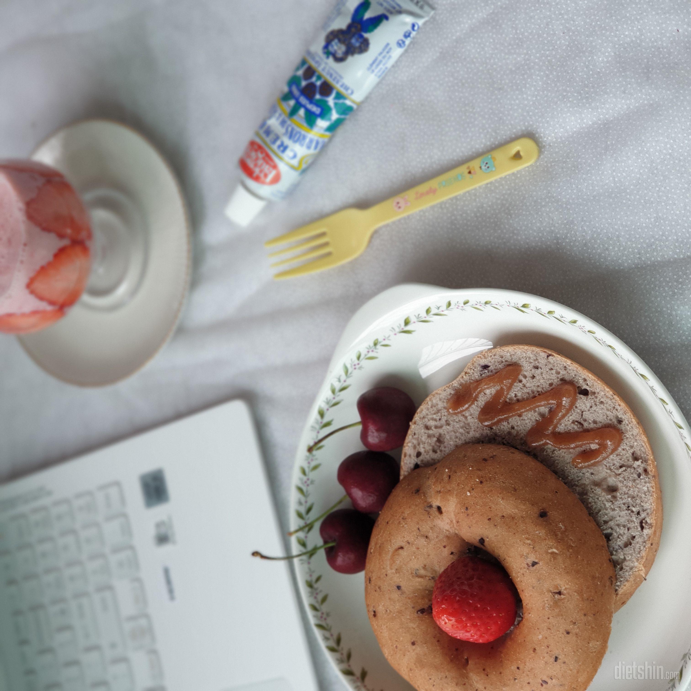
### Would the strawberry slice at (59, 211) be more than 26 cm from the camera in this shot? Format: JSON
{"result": true}

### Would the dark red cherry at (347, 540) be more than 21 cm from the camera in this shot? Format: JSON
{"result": true}

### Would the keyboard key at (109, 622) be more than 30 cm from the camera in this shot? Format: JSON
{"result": true}

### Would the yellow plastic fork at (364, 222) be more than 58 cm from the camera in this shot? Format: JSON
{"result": false}

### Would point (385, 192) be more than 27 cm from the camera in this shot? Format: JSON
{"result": true}

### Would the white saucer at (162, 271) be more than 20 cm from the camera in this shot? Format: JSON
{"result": true}

